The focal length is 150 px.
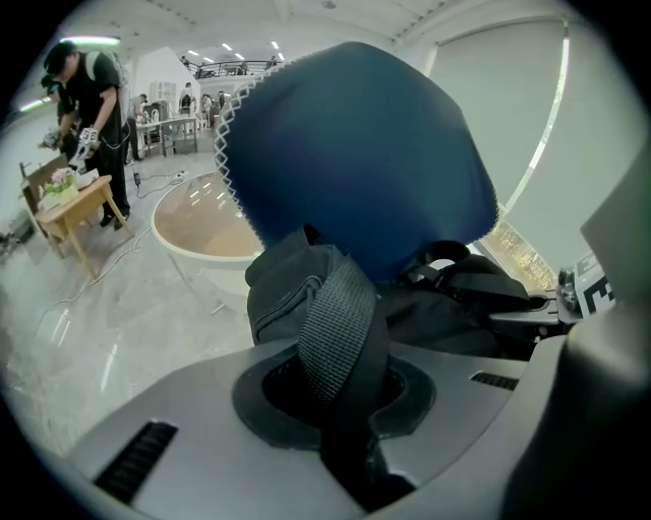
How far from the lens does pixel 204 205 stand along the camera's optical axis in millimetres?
524

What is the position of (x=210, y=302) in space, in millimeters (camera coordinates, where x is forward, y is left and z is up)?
(580, 520, -195)

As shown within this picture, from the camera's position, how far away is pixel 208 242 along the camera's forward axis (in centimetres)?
57.2

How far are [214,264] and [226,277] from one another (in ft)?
0.746

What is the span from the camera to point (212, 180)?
510 mm

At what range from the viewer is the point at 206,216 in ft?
1.802

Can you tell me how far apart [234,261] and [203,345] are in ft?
1.649

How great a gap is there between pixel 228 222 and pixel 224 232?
48mm

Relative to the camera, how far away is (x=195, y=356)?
1.375 ft

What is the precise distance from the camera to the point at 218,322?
52.6 centimetres

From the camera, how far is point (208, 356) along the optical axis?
1.411 feet

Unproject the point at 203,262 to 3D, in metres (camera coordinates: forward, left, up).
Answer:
(0.232, 0.217, -0.007)

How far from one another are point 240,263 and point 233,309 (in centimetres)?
43.2

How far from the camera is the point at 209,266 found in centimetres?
24.0

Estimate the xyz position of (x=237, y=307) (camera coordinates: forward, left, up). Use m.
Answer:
(0.533, 0.343, -0.189)

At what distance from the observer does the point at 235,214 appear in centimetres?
67.3
